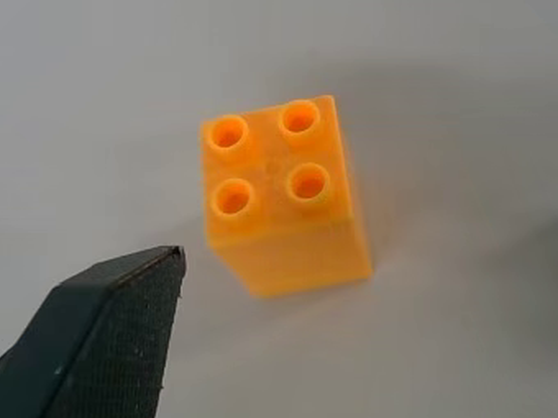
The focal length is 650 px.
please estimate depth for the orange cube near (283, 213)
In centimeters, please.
14.1 cm
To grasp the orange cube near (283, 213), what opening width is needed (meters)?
0.033 m
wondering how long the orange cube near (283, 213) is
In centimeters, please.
4.7 cm
